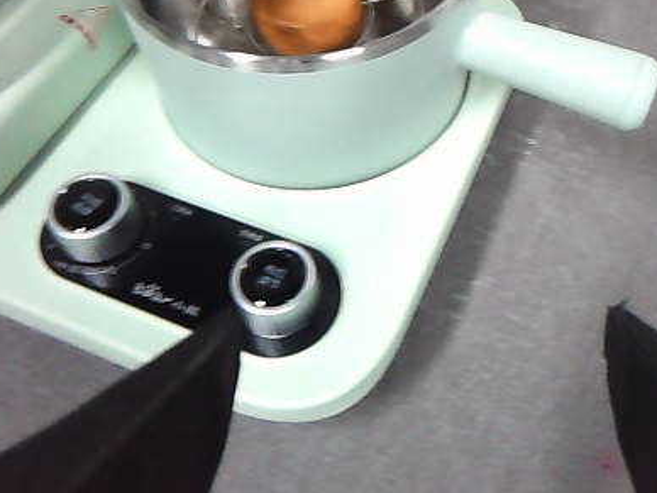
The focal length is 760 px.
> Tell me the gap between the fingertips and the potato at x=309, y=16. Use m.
0.213 metres
